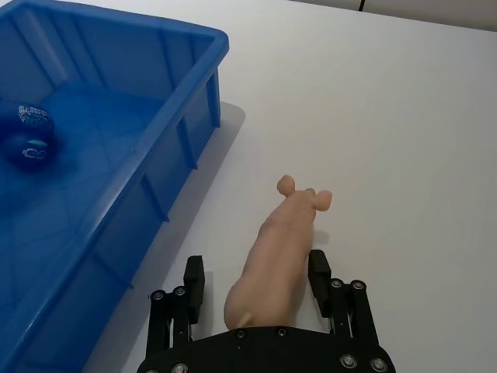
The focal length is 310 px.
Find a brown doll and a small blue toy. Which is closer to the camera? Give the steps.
Brown doll: pixel (261, 299), depth ≈ 13.8 cm
Small blue toy: pixel (26, 124), depth ≈ 21.0 cm
Comparison: 13.8 < 21.0
Closer to the camera: brown doll
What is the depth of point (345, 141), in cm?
25.2
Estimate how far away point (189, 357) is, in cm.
10.3
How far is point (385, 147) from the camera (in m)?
0.248
